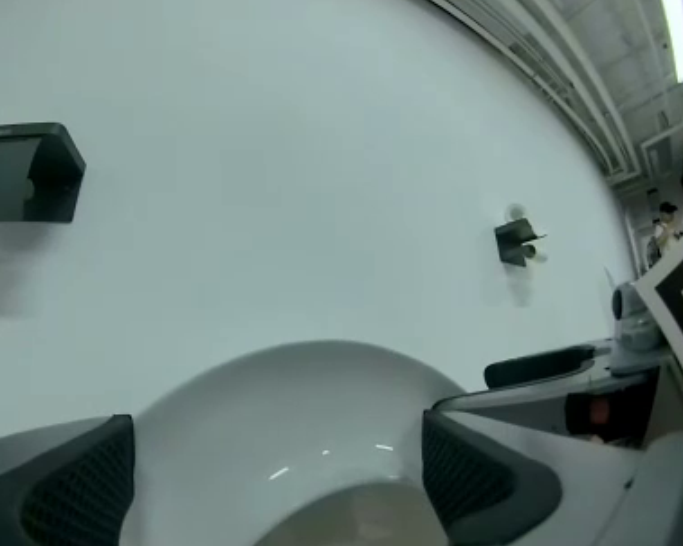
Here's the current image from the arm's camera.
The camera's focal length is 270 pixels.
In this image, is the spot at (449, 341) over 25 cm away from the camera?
Yep

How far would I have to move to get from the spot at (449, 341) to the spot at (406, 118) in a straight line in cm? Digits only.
57.7

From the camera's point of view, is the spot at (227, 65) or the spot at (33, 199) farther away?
spot at (227, 65)

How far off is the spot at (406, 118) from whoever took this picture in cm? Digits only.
69.8

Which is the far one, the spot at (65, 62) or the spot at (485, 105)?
spot at (485, 105)

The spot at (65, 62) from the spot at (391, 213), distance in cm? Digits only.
74.8

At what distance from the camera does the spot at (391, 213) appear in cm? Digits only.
57.0

